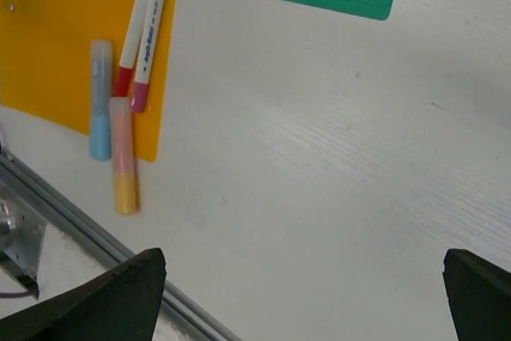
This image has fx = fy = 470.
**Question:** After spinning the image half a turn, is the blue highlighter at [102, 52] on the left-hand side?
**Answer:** No

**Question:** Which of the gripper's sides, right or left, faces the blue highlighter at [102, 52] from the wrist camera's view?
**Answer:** Left

